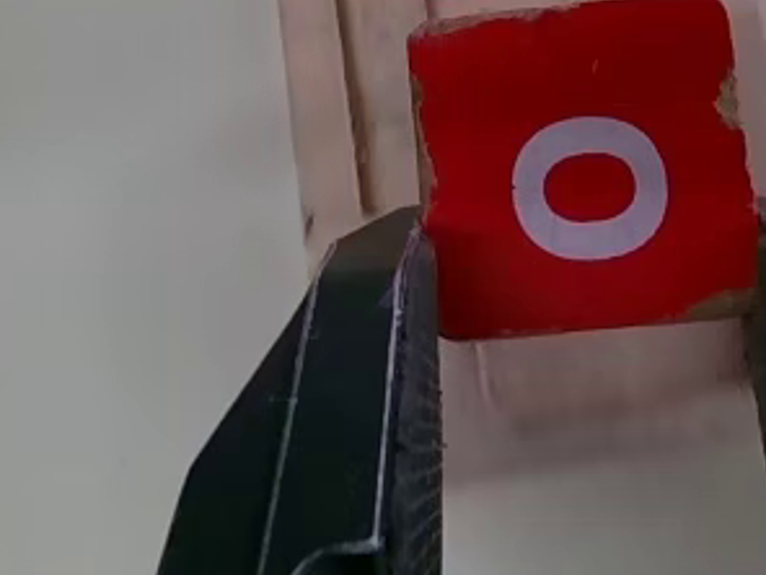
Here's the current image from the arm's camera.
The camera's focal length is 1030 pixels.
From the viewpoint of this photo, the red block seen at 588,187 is 94 mm away.
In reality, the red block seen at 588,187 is 30 mm wide.
